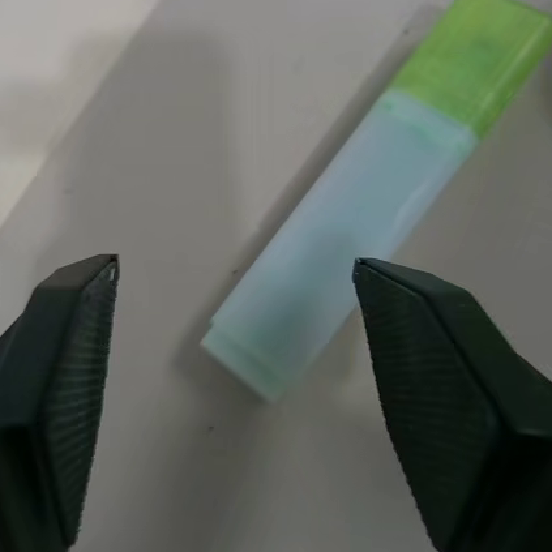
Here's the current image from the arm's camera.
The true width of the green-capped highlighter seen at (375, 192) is 1.0 inches.
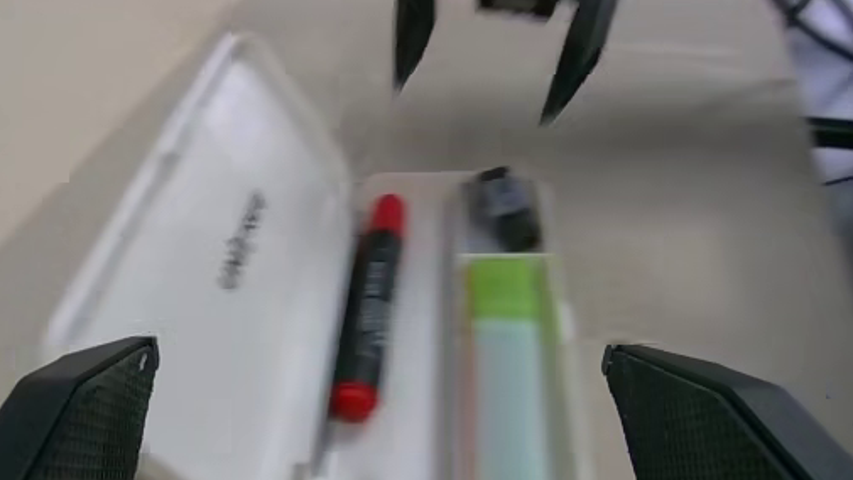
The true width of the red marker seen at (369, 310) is 0.7 inches.
